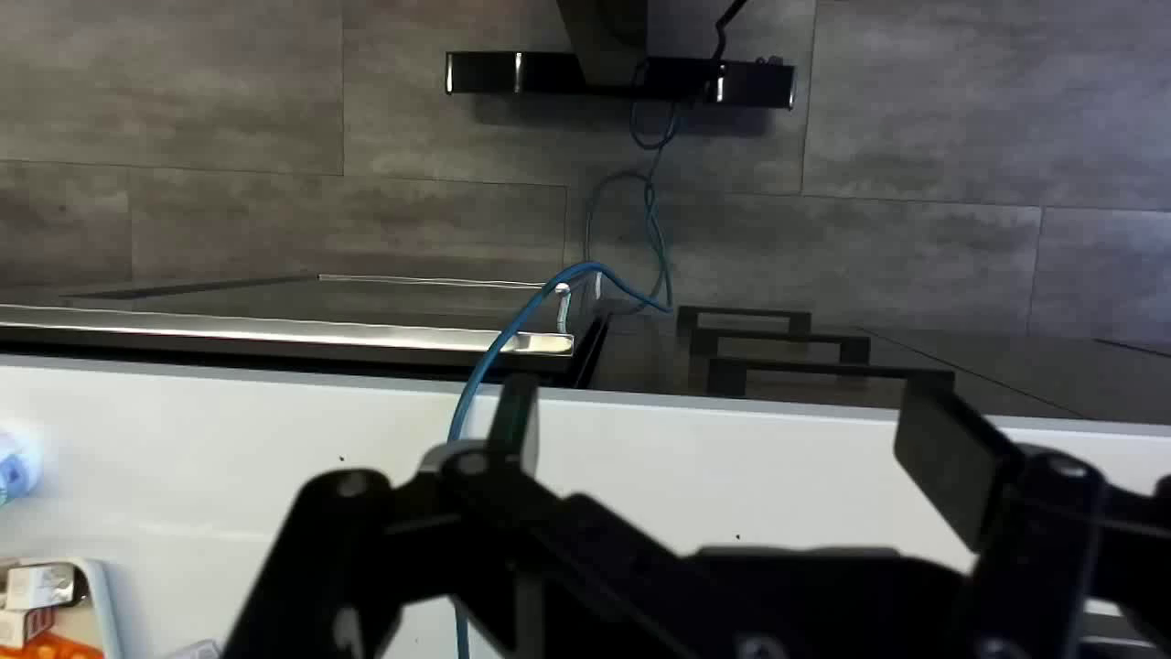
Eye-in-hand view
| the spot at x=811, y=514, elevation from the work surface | 0 centimeters |
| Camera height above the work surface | 48 centimeters |
